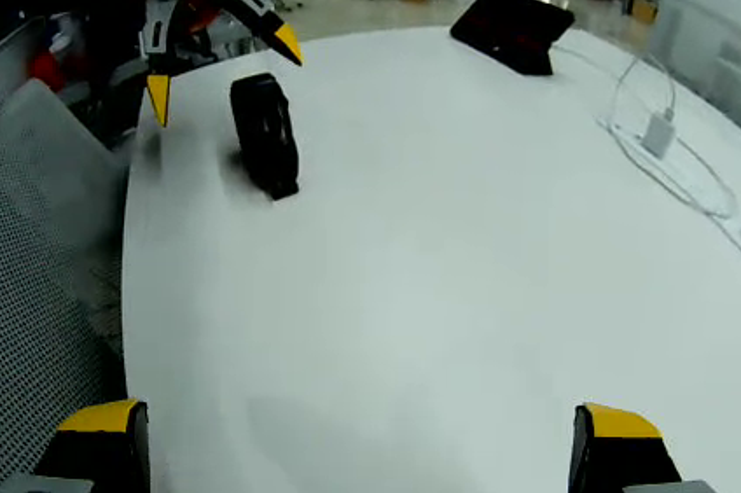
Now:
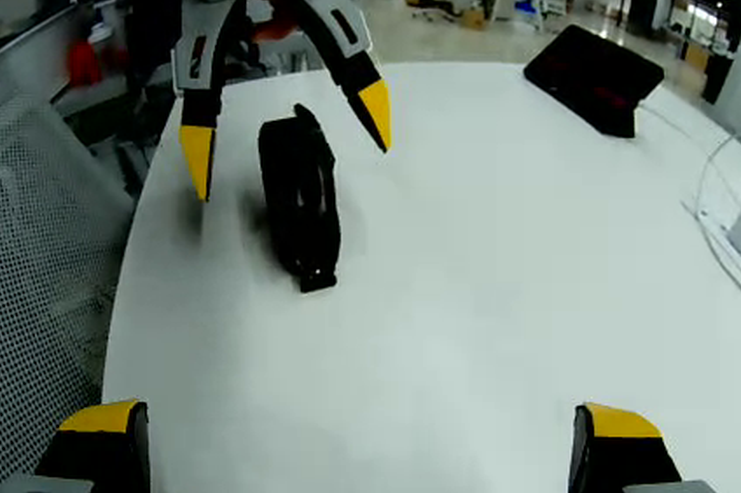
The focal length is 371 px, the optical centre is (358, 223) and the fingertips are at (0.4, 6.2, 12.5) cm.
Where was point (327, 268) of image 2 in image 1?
[290, 180]
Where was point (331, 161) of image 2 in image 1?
[286, 102]
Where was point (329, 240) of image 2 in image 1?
[291, 159]
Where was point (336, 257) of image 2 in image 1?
[296, 171]
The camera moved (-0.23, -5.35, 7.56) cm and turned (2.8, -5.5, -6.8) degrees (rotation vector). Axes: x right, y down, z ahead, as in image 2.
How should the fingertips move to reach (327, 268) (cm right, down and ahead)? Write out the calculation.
In image 1: (290, 180)
Lens distortion: small
Without the rotation = (290, 180) rotated by (-2.8, 5.5, 6.8) degrees = (331, 193)
Disparity in y = 193 - 268 = -75 px
Pixels from centre = 193 - 223 = -30 px
Depth = (focal length * move down - pixels from centre * move ahead) / disparity = (371 * (-5.35) - (-30) * 7.56) / (-75) = (-1984.85 - (-226.8)) / (-75) = -1758.05 / (-75) = 23.4 cm
Right of the camera = (x - centre x) * depth / focal length = (327 - 358) * 23.4 / 371 = -2.0 cm
Down from the camera = (y - centre y) * depth / focal length = (268 - 223) * 23.4 / 371 = 2.8 cm
Offset = (right, down, depth) - fingertips = (-2.0, 2.8, 23.4) - (0.4, 6.2, 12.5) = (-2.4, -3.4, 10.9) cm
Would closing now pinch that exact spot? no
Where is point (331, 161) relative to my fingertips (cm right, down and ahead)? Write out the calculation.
In image 1: (286, 102)
Lens distortion: too large to triangulate
Depth by eye ≈ 23.2 cm
Right of the camera = (x - centre x) * depth / focal length = (331 - 358) * 23.2 / 371 = -1.7 cm
Down from the camera = (y - centre y) * depth / focal length = (161 - 223) * 23.2 / 371 = -3.9 cm
Offset = (right, down, depth) - fingertips = (-1.7, -3.9, 23.2) - (0.4, 6.2, 12.5) = (-2.1, -10.1, 10.7) cm
Would closing now pinch that exact spot? no
